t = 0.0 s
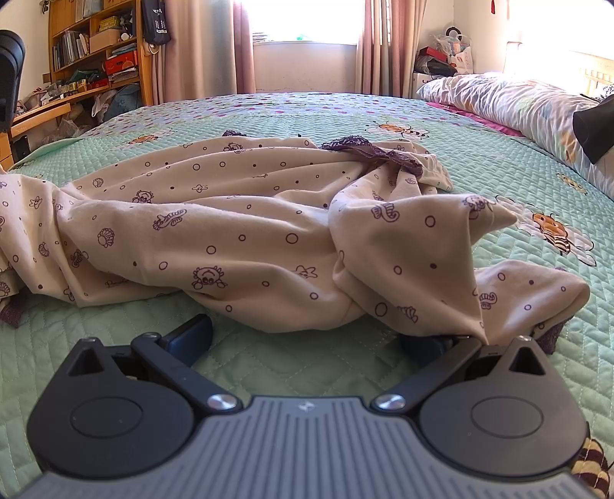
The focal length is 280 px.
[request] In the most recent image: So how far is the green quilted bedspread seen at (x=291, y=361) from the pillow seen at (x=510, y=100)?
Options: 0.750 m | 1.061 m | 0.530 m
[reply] 1.061 m
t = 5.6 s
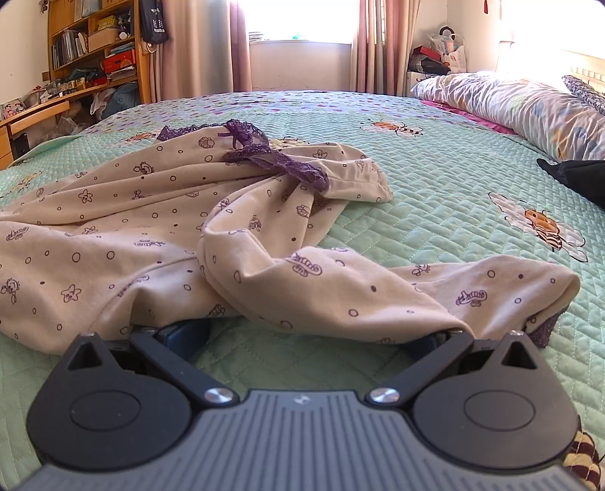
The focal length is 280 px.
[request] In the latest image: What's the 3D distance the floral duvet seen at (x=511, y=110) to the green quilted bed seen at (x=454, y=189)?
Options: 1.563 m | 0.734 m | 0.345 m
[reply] 0.734 m
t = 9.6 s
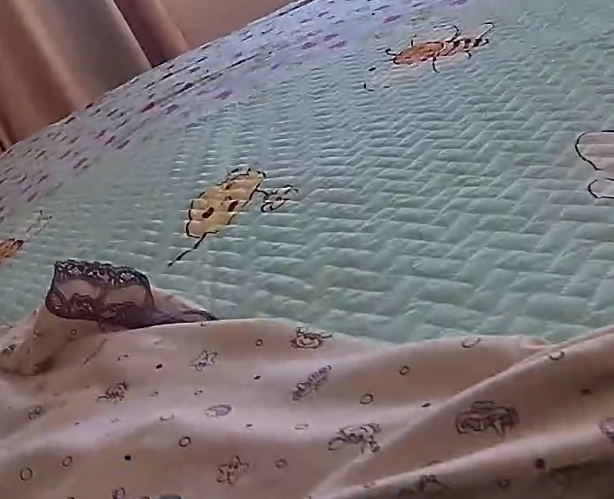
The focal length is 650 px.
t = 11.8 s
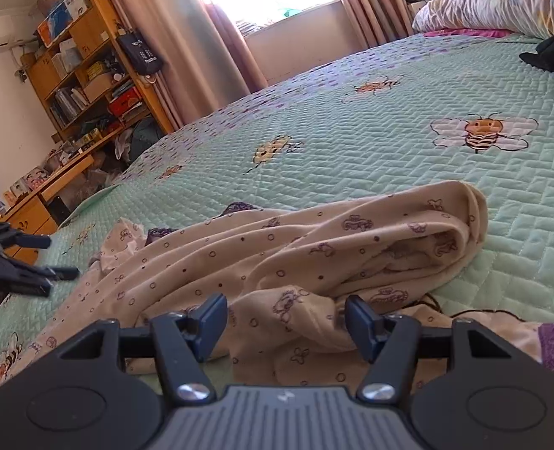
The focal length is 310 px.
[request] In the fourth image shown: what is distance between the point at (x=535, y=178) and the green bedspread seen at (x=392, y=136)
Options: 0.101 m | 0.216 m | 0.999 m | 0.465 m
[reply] 0.216 m
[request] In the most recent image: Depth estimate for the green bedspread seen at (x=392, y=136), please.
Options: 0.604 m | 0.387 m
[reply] 0.387 m
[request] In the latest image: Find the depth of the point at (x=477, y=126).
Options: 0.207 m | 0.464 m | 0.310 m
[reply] 0.310 m
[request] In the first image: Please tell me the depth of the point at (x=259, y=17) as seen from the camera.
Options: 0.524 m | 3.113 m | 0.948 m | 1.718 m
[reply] 1.718 m
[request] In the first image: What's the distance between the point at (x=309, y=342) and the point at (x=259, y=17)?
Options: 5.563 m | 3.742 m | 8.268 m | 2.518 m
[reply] 2.518 m
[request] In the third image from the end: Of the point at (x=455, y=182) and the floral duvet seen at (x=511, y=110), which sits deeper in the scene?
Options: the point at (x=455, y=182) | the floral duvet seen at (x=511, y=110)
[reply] the floral duvet seen at (x=511, y=110)
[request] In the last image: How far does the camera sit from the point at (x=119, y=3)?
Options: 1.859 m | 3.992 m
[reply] 1.859 m
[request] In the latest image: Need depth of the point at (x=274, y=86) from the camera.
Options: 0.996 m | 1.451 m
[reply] 1.451 m
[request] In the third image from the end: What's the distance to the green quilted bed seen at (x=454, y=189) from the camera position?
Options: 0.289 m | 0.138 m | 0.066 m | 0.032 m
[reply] 0.289 m
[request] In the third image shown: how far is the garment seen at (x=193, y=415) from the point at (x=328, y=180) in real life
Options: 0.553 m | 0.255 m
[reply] 0.255 m
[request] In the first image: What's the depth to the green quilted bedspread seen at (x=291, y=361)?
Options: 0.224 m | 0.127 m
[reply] 0.127 m
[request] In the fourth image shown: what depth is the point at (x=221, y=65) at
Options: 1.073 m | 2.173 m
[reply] 2.173 m
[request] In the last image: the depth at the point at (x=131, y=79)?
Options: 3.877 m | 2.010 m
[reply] 2.010 m
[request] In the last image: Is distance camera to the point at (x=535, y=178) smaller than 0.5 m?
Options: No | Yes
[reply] Yes
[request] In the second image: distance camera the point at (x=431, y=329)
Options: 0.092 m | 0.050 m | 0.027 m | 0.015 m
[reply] 0.092 m
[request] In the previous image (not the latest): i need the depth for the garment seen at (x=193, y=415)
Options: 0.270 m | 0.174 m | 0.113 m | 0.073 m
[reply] 0.270 m
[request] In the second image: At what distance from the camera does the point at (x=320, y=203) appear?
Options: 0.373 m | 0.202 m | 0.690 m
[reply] 0.202 m
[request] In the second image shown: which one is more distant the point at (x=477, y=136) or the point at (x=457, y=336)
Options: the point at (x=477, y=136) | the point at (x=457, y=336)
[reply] the point at (x=477, y=136)
